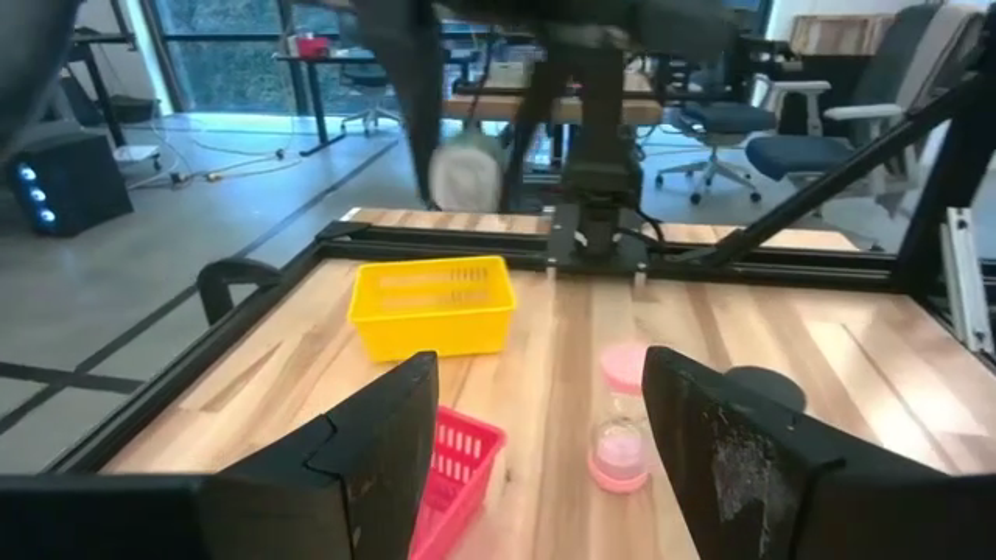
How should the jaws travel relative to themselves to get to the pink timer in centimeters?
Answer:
Right: 7.0 centimeters, down: 15.9 centimeters and forward: 19.0 centimeters
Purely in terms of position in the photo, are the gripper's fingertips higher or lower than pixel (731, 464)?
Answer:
Higher
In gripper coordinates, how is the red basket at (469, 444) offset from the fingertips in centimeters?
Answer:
Left: 3.2 centimeters, down: 15.9 centimeters and forward: 18.4 centimeters
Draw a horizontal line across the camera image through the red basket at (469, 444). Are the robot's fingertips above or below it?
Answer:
Above
